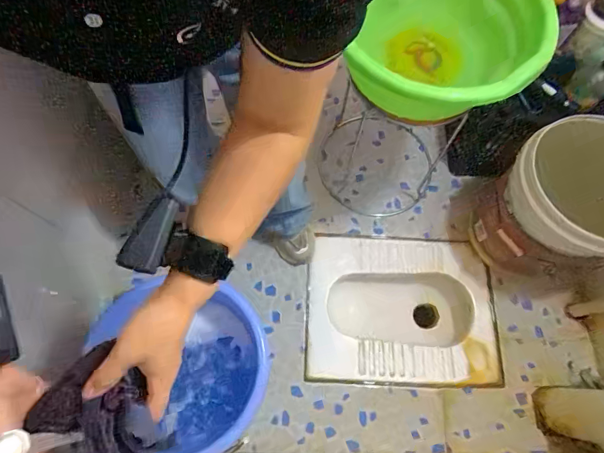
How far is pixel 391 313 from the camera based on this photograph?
4.222 ft

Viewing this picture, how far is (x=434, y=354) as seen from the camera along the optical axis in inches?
40.66

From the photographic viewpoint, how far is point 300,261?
1097 millimetres

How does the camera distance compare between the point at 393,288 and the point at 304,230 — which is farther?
the point at 393,288

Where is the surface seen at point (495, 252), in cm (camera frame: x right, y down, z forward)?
(52.6, 7.0, 105.1)

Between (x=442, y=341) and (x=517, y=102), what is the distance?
2.395 feet

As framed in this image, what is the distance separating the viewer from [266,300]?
42.13 inches

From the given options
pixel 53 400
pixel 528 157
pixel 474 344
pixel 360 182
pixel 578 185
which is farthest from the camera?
pixel 360 182

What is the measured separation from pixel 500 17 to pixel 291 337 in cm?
85.7

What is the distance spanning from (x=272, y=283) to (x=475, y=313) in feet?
1.91

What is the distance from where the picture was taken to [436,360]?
1034mm

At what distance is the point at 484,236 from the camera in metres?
1.09

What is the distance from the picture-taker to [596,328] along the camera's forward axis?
3.364 feet

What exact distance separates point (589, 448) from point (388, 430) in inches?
18.24

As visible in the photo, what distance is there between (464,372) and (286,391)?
0.48m

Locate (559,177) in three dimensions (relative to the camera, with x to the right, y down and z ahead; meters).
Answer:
(0.671, -0.128, 1.006)

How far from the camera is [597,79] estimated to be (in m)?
0.92

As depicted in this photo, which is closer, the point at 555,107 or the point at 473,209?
the point at 555,107

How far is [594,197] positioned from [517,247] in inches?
7.86

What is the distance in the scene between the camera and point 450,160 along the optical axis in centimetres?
124.3

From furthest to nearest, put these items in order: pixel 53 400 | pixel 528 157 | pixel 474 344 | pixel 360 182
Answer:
1. pixel 360 182
2. pixel 474 344
3. pixel 528 157
4. pixel 53 400

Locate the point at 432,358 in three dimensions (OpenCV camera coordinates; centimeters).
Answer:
(34.9, 35.4, 103.4)

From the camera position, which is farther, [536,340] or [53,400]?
[536,340]
